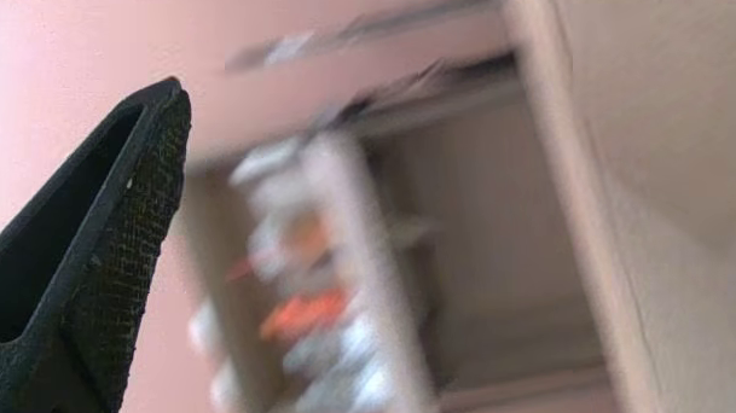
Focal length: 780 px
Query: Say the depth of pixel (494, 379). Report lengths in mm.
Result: around 1378 mm
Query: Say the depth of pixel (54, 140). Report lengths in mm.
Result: around 1568 mm
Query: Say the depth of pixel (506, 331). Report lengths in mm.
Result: around 1454 mm
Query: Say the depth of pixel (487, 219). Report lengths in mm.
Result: around 1419 mm
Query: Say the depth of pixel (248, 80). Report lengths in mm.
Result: around 1466 mm
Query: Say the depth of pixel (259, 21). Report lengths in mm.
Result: around 1438 mm
